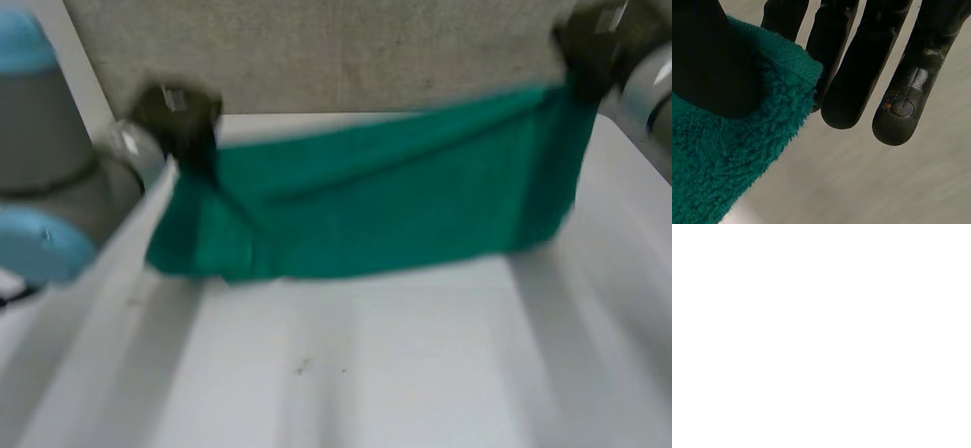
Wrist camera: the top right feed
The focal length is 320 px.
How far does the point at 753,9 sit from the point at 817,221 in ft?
1.407

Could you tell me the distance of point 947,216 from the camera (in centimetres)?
56.9

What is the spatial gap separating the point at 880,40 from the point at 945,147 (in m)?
0.481

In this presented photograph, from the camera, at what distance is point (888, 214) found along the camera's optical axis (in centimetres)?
58.7

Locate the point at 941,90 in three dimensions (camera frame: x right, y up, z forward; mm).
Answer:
(204, 35, 564)

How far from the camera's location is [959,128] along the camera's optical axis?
56.1 cm

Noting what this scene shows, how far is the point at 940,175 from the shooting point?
0.569m

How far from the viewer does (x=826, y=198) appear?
1.982 feet

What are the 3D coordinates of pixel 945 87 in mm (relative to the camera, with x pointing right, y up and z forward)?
(210, 41, 563)

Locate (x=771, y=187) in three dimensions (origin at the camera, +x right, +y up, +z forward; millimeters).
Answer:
(-100, -151, 620)

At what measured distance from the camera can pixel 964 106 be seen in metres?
0.558

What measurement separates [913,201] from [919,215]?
28 millimetres

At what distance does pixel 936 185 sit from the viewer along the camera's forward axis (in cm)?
57.1

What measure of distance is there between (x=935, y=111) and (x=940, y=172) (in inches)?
4.20

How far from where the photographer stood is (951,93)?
562mm

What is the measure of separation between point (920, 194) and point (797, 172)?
0.754ft

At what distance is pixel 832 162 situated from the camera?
60.0cm

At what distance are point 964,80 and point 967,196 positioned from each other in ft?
0.653
